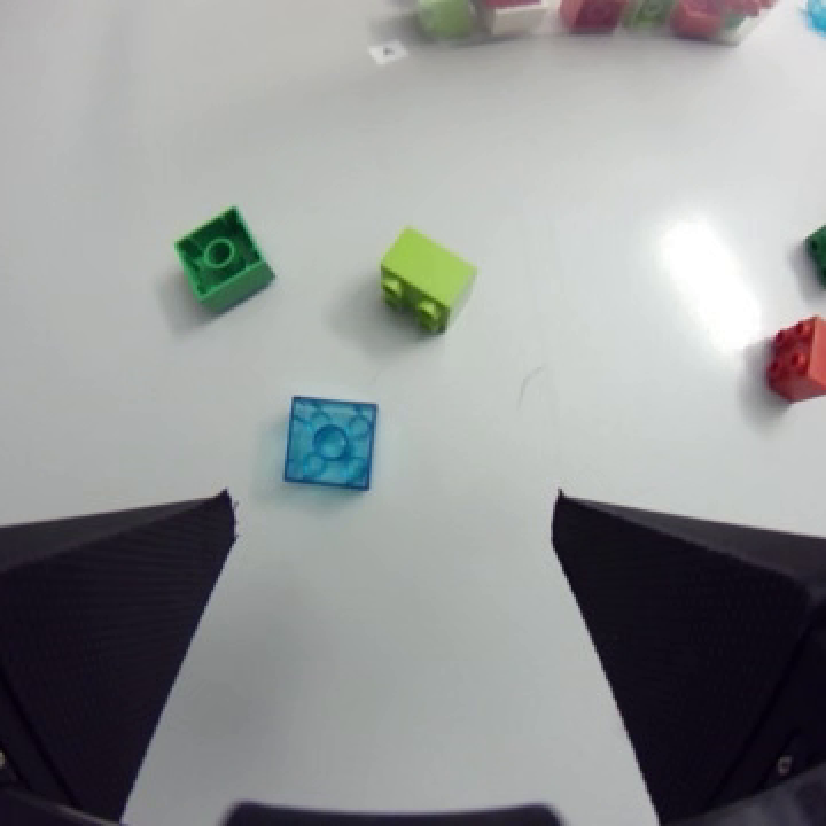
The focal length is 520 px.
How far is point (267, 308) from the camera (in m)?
0.22
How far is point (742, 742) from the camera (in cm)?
4.1
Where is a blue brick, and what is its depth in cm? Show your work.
Position in the image: (329, 441)
Opposite edges: (325, 485), (335, 400)
Span in pixels = sqrt((335 - 325)**2 + (485 - 400)**2) = 86 px
Real span ~ 3.1 cm
Distance = focal length * real span / span in pixels = 520 * 3.1 / 86 = 18.7 cm
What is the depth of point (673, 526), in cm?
7.0
